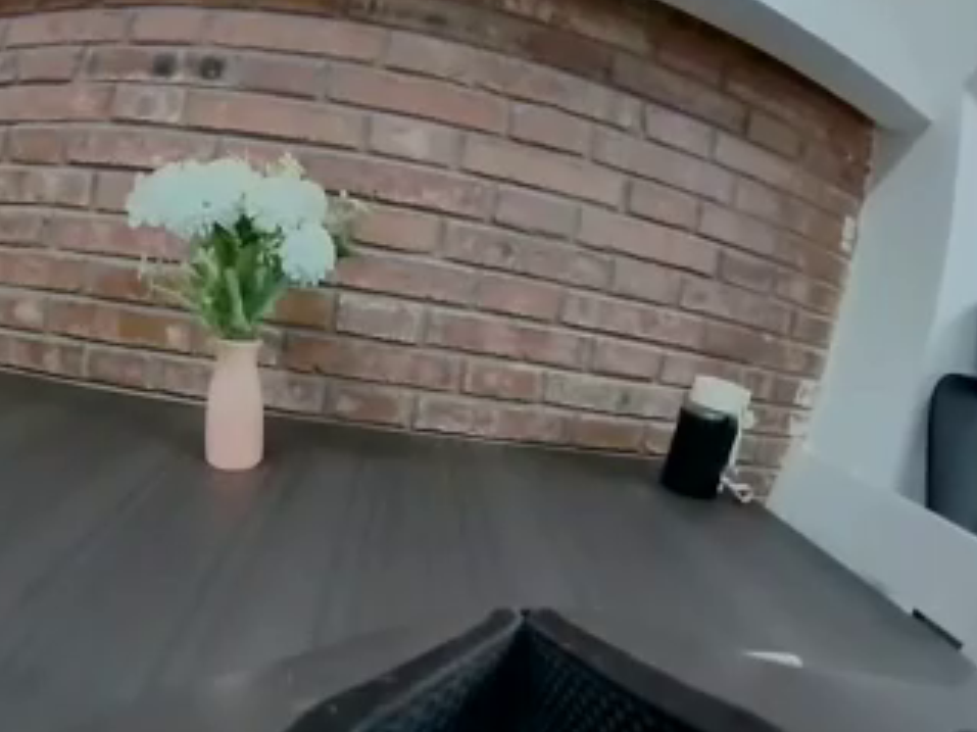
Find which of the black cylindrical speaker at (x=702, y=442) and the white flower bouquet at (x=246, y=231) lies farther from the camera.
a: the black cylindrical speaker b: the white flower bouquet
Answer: a
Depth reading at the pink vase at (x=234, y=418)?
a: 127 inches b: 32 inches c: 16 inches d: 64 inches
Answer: c
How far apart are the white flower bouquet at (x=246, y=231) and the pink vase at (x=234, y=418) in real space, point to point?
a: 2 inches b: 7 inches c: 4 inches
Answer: b
